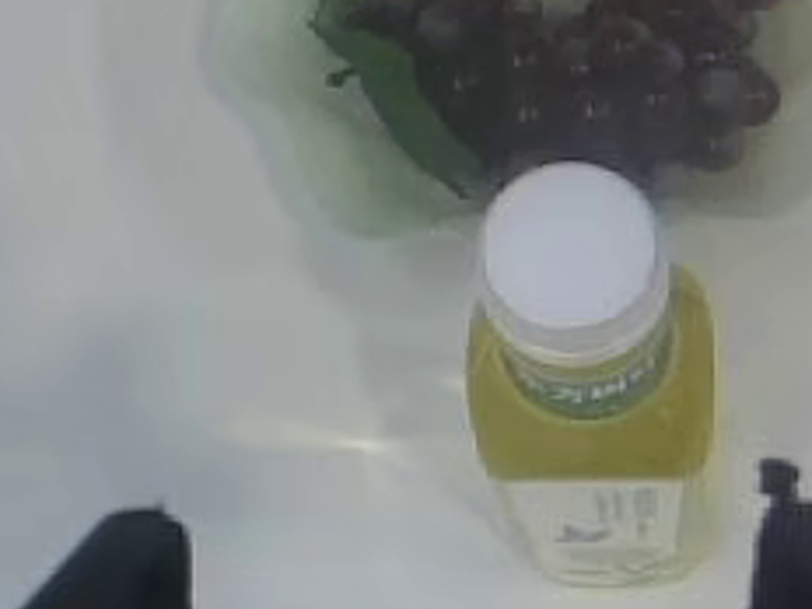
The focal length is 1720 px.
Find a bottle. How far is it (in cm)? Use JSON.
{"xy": [589, 337], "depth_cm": 35.5}
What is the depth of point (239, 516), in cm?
55.5
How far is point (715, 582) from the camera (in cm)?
52.4
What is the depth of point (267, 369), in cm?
57.6
